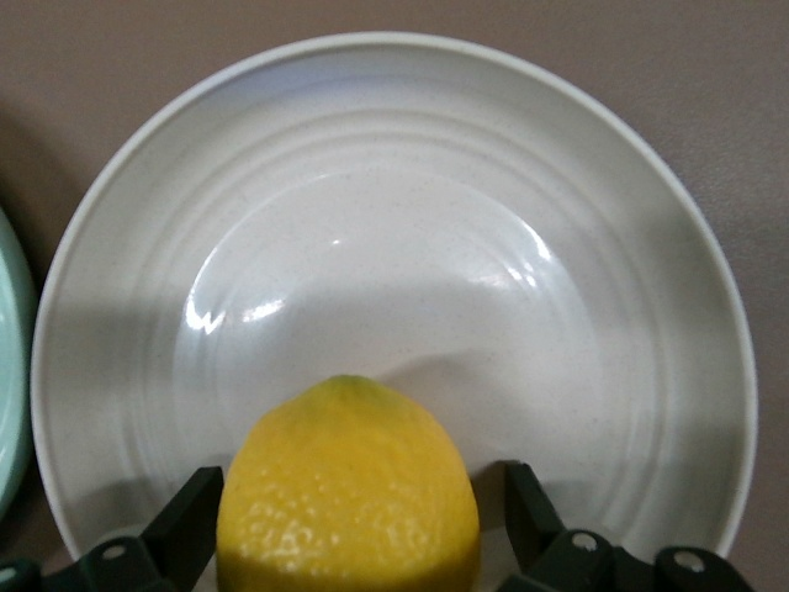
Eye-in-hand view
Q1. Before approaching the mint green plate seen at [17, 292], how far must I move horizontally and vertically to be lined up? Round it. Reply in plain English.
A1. Needs 10 centimetres to the left and 6 centimetres up to point at the mint green plate.

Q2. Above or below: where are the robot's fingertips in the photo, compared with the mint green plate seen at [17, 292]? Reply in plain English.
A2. In the photo, the robot's fingertips are below the mint green plate seen at [17, 292].

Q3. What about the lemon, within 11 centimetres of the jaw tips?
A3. yes

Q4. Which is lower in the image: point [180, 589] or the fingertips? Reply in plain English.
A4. Point [180, 589] is lower in the image.

